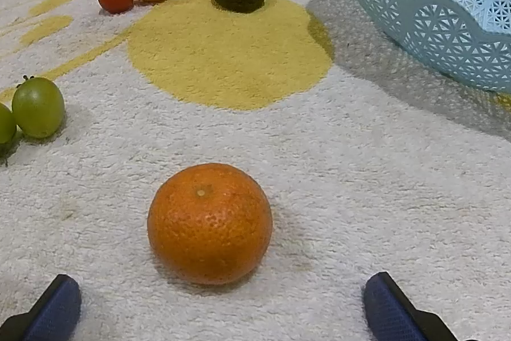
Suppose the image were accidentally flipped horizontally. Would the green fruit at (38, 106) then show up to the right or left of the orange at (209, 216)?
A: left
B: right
B
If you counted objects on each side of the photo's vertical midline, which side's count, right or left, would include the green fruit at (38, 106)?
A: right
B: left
B
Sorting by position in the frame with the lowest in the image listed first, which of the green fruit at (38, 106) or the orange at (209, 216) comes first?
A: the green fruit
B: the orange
B
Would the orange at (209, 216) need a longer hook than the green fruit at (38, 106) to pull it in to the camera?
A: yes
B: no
B
